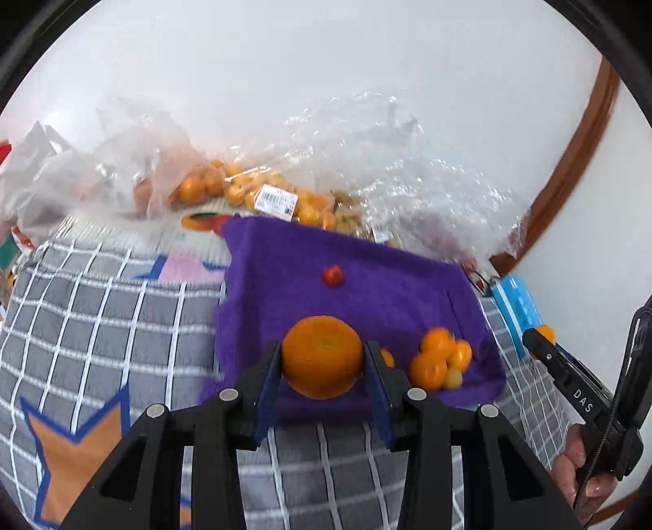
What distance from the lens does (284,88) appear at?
28.7cm

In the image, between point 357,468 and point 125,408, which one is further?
point 357,468

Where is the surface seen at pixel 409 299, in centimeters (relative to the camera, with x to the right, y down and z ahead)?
(11.7, 2.2, 31.9)

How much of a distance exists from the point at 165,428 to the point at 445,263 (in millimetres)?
397

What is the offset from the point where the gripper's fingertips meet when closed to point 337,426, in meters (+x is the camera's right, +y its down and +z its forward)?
(0.013, 0.086, 0.056)

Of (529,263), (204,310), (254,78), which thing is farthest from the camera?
(529,263)

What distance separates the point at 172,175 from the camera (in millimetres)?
235

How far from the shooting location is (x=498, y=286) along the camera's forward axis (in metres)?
0.395

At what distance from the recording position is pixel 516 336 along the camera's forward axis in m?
0.343

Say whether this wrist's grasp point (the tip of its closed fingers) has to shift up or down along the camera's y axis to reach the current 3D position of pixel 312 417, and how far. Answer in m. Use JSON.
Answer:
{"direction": "down", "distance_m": 0.065}

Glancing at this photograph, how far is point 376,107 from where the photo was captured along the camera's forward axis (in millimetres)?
248

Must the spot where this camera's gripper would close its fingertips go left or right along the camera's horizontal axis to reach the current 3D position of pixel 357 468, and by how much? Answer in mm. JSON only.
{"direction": "right", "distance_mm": 30}

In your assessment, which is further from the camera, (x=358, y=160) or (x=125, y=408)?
(x=358, y=160)

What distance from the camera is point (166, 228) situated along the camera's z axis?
25.5cm

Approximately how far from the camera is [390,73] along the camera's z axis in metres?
0.278

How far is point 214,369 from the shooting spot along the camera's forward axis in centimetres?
17.9

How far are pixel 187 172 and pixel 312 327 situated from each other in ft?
0.971

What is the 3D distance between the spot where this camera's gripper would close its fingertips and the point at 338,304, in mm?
144

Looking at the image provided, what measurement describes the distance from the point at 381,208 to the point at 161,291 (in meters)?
0.299

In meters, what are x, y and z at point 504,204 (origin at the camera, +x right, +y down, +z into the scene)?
(0.232, -0.099, 0.244)

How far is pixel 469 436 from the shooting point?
0.196ft

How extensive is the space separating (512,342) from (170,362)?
491 millimetres

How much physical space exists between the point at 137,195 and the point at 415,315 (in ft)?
1.208

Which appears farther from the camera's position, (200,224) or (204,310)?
(200,224)

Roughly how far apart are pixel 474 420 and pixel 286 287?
22.0 centimetres

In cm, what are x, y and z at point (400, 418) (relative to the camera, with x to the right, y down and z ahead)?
(2.5, 4.3, 6.8)

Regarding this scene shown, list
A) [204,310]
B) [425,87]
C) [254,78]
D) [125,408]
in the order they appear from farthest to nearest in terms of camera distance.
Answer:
[425,87], [254,78], [204,310], [125,408]
